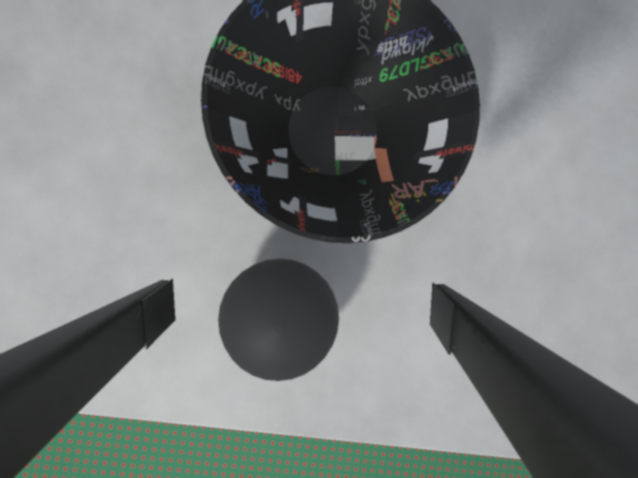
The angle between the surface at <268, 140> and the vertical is 42°.
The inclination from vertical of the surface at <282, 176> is 41°.
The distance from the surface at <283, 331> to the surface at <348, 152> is 12.8 centimetres.
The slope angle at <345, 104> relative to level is 0°.
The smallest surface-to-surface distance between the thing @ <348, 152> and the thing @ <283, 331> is 1.7 centimetres.
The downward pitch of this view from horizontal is 85°.
